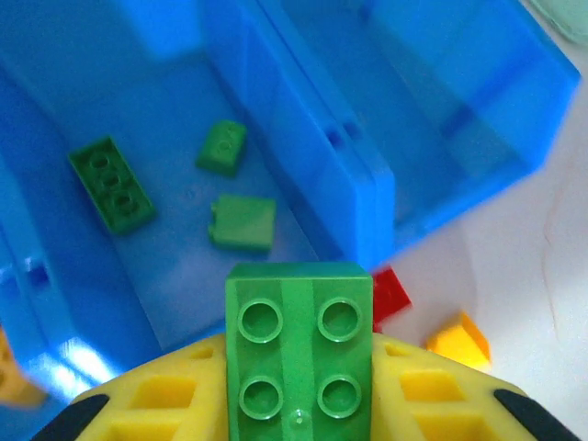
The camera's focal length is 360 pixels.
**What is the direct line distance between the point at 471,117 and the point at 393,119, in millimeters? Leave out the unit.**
63

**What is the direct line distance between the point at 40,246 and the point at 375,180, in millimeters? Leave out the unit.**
147

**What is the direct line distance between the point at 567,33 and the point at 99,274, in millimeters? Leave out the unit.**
478

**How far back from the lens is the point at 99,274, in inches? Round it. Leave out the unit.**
8

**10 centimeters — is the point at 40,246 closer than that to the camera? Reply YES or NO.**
NO

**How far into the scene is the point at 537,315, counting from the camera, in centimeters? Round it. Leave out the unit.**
28

